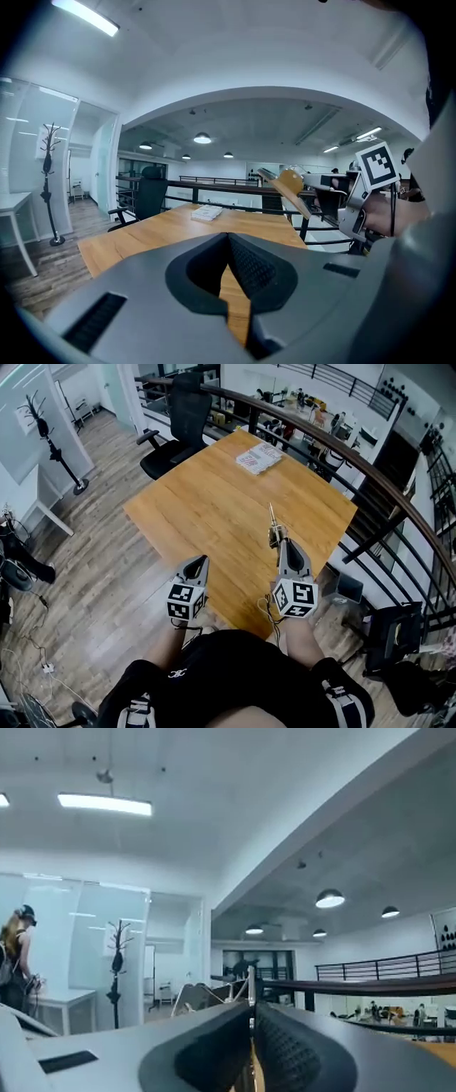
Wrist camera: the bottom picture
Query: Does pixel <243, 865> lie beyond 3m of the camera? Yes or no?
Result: no
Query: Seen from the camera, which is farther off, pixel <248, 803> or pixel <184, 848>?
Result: Pixel <184, 848> is deeper.
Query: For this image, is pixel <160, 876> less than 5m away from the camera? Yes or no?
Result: yes
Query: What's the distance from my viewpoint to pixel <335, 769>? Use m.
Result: About 1.00m.
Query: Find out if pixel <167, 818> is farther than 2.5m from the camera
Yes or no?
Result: yes
